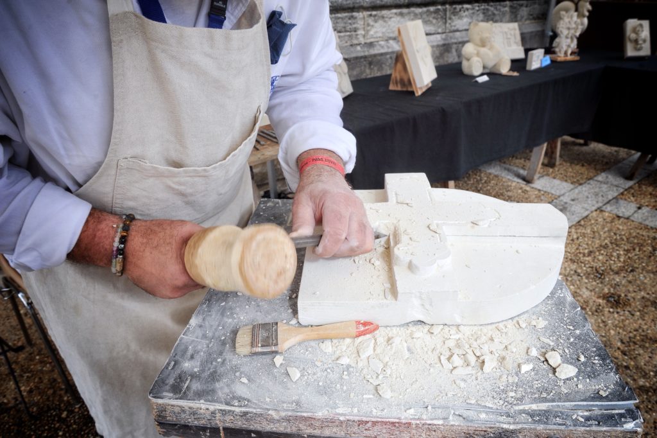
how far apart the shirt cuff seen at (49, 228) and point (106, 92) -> 20.0 cm
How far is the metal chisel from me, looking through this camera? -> 73.9 cm
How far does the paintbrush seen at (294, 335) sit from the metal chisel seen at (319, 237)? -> 15.3 cm
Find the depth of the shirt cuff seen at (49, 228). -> 64.3 cm
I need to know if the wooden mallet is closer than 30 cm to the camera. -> no
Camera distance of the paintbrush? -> 68.0 cm
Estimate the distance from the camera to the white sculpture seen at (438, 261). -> 72.0 cm
